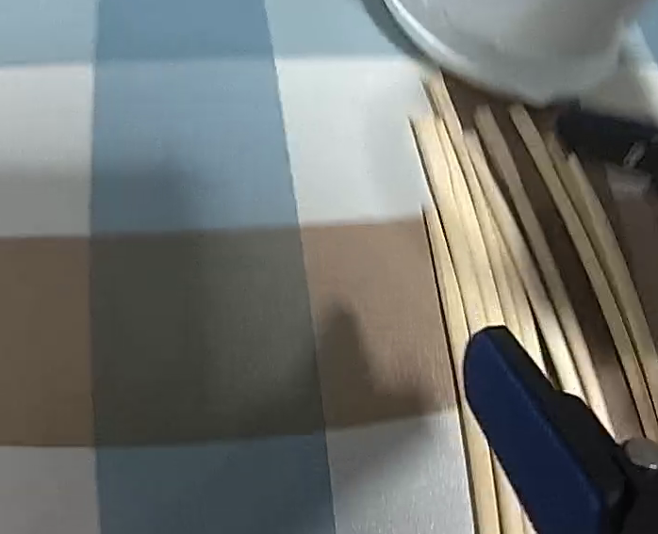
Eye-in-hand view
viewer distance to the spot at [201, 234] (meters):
0.167
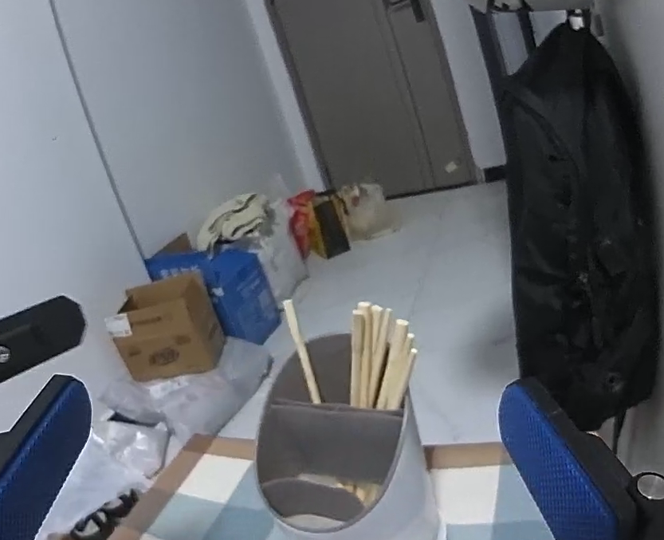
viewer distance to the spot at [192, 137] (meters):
1.787
